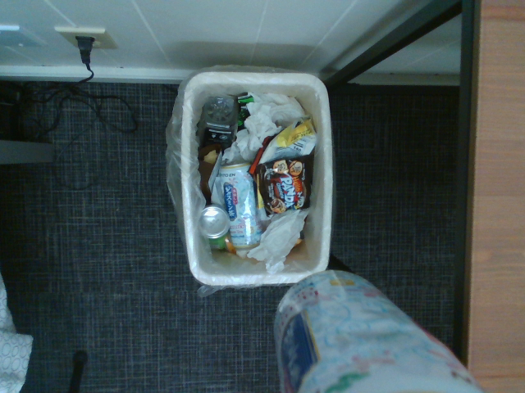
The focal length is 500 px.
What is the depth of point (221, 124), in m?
0.668
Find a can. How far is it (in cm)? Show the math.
Pixel: (238, 184)
Edges: (232, 165), (250, 246)
Apparent span = √((250 − 232)² + (246 − 165)²) = 83 px
Actual span ≈ 11.8 cm
Distance = focal length × actual span / apparent span = 500 × 11.8 / 83 = 71.1 cm
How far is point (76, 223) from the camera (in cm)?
83.0
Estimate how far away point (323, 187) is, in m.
0.660
